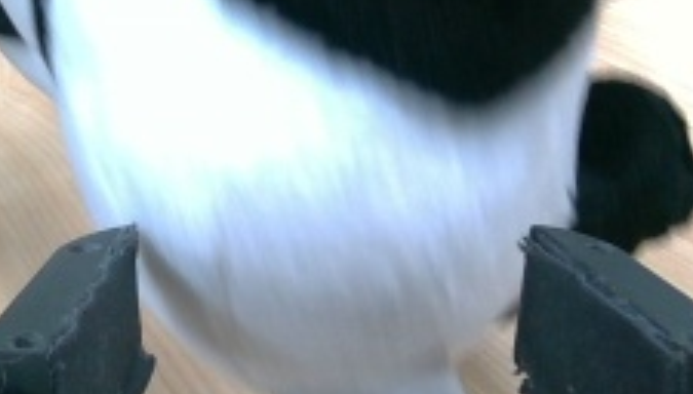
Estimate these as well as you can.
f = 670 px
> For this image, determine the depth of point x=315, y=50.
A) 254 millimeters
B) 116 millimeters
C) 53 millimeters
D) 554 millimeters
B)
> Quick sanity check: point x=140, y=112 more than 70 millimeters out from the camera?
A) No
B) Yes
B)
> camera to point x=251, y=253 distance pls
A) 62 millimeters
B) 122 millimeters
B)
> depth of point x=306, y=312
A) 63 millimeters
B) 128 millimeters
B)
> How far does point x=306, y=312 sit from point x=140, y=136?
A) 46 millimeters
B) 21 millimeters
A)
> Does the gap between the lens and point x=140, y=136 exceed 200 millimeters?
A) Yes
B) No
B)
